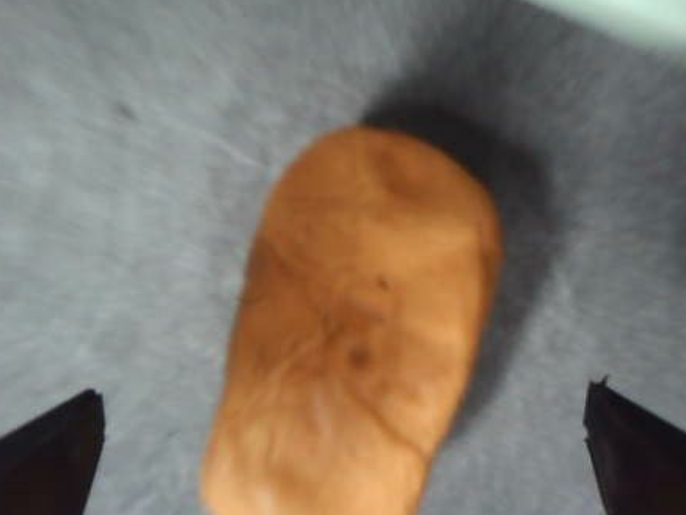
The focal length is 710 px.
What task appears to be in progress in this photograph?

A gripper appears to be positioned to pick up the item in front of it.

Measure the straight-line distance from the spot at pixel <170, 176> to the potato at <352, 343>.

78 millimetres.

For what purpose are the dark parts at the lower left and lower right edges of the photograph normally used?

Grasping and holding objects

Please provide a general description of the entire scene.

An elongated, rounded orange-brown item with a creased surface lies on a grey surface and casts a dark shadow to its right. Two dark tips are visible at the lower left and lower right edges, and part of a pale object appears in the upper right corner. The image is somewhat blurry.

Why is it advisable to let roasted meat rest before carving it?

Resting helps the meat retain its juices when it is cut.

